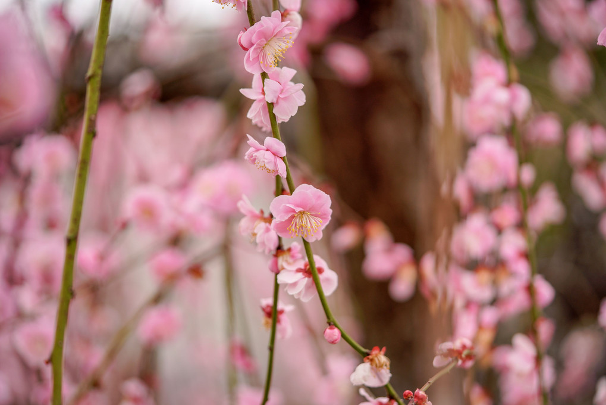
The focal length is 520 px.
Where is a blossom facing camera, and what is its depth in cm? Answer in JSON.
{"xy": [266, 43], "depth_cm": 19.6}
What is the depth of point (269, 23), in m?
0.20
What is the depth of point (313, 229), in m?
0.20
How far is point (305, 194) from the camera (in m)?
0.20
